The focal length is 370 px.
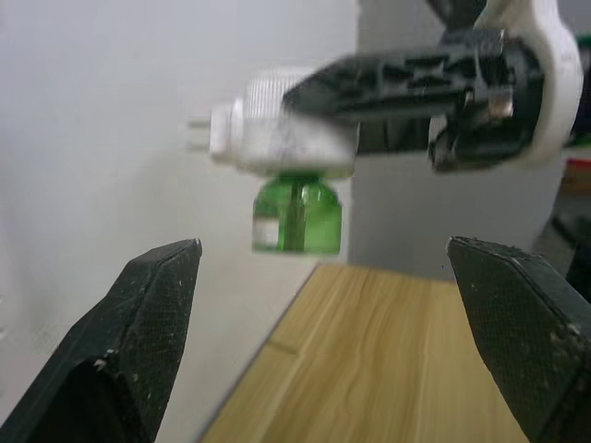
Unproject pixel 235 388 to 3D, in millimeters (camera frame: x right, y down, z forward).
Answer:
(-66, 181, 396)

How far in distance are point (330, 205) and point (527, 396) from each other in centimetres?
9.7

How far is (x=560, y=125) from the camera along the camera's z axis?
13.3cm

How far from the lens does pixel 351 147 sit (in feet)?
0.471

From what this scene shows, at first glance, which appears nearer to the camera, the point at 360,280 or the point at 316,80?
the point at 316,80

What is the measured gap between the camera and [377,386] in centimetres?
39.6

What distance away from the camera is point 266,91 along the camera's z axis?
0.474 feet

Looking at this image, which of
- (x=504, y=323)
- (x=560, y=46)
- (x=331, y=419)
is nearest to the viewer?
(x=504, y=323)

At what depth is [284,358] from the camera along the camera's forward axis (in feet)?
1.419

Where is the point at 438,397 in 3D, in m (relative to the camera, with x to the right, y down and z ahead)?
(0.149, 0.184, 0.381)

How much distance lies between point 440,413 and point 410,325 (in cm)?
13.3

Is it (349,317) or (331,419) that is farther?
(349,317)

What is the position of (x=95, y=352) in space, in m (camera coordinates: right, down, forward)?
(-0.033, 0.021, 0.058)

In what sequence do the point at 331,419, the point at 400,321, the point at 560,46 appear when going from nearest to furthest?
the point at 560,46, the point at 331,419, the point at 400,321

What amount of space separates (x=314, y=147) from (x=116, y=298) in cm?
9.4

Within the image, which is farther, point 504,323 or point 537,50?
point 537,50

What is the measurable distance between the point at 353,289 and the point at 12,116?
475mm

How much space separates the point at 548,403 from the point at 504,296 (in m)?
0.020

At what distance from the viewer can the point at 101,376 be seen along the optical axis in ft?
0.190

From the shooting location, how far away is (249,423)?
1.175 feet

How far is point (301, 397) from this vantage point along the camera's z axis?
384mm

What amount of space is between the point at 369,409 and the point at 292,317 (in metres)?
0.165

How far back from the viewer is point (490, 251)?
0.082 m
